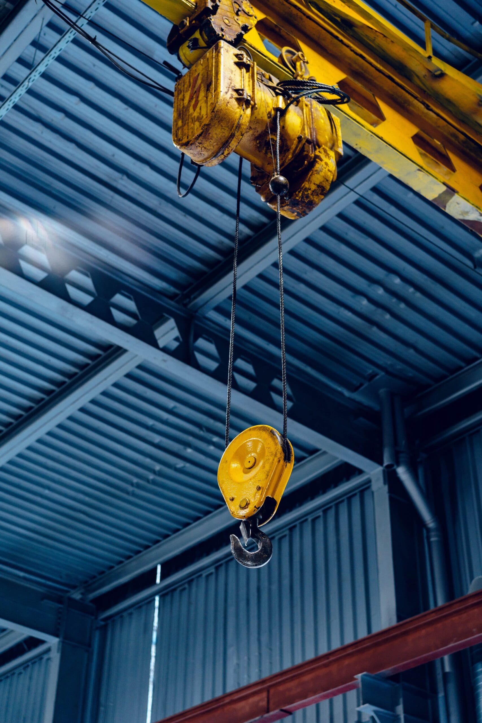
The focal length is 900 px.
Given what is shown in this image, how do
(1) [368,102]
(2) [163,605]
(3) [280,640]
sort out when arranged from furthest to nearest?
(2) [163,605] → (3) [280,640] → (1) [368,102]

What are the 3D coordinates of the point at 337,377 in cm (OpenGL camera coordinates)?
(107, -18, -993)

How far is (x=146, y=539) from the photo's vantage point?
12641mm

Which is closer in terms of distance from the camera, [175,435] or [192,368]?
[192,368]

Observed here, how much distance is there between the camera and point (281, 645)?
10.3 metres

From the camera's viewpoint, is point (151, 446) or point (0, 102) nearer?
point (0, 102)

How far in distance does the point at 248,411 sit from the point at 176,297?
142 cm

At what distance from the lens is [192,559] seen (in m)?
12.3

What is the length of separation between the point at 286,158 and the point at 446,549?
19.2ft

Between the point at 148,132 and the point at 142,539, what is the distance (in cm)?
672

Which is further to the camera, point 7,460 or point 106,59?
point 7,460

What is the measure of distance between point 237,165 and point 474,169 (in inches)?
87.7

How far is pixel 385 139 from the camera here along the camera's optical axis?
5891 millimetres

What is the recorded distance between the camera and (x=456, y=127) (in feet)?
20.3

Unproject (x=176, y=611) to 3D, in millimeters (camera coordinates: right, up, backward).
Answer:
(-873, -3392, -12195)

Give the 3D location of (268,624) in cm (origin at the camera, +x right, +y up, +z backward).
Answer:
(32, -311, -1066)

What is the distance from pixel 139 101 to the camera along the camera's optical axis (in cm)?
743

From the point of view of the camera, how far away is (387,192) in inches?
311

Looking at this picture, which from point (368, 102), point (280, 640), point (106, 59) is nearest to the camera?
point (368, 102)

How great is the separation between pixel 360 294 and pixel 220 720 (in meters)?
4.37

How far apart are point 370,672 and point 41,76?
5242 millimetres

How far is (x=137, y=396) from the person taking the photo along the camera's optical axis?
10.3 m

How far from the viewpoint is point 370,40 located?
19.1 ft
